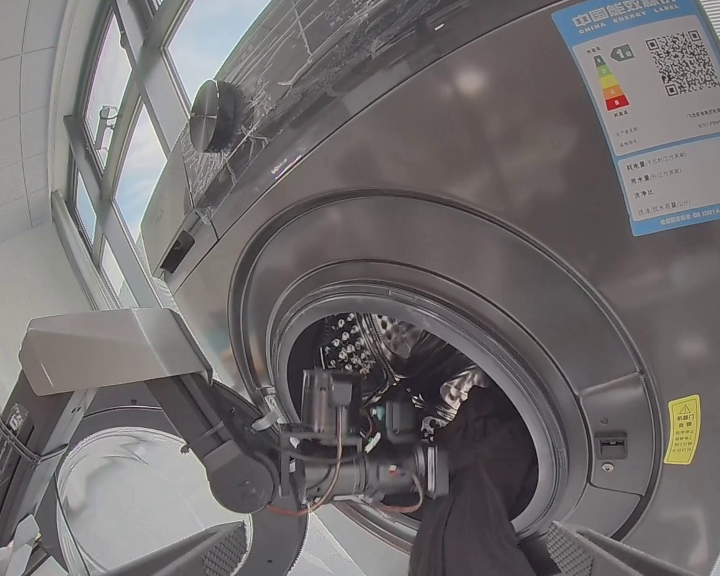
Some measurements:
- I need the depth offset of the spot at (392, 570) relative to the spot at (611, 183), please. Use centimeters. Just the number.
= 30.0
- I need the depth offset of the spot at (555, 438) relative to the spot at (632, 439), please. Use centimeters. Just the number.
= 3.5
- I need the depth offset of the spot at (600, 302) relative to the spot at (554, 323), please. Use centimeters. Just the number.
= -2.2
